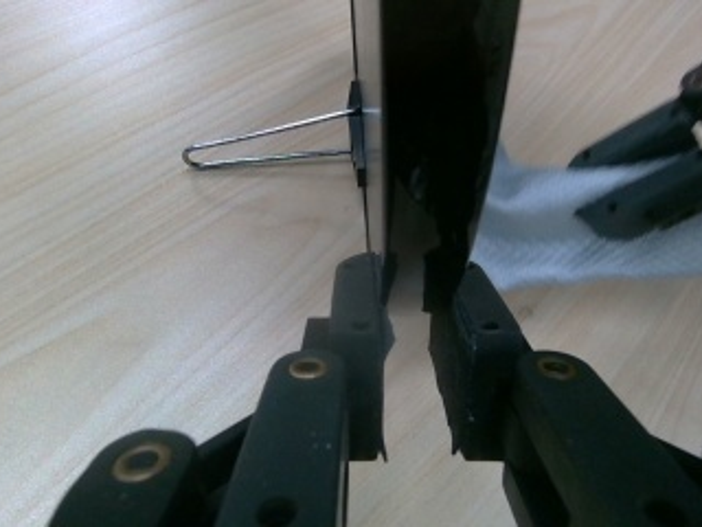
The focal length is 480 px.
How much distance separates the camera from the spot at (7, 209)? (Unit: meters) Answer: 0.181
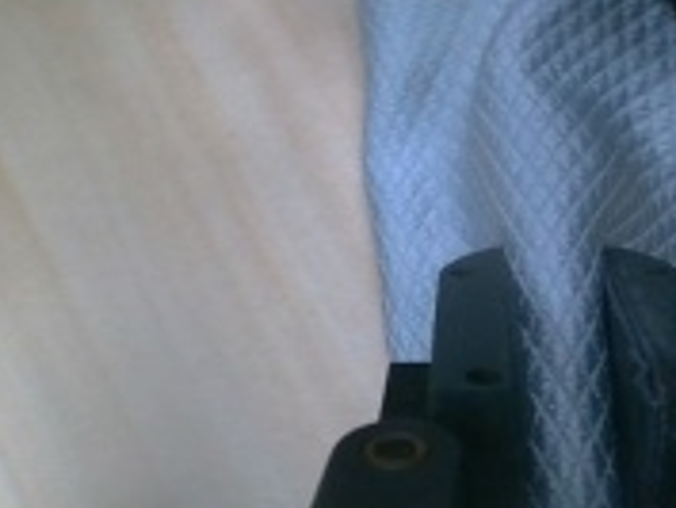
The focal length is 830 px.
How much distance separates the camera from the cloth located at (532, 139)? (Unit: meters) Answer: 0.091
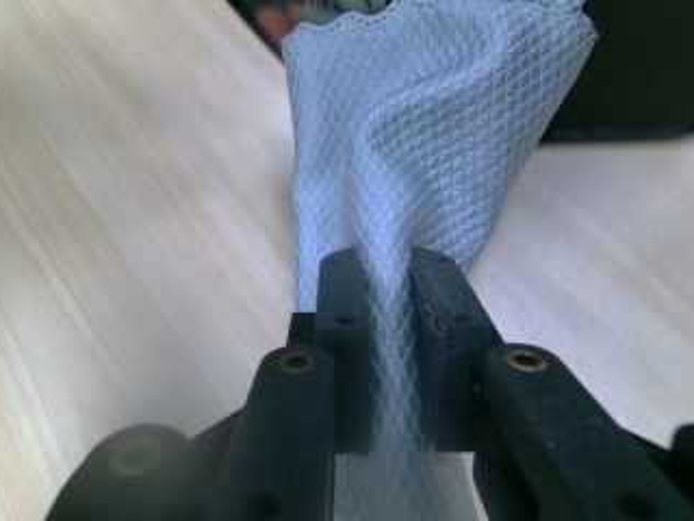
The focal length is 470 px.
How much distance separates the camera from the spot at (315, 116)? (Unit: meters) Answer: 0.112
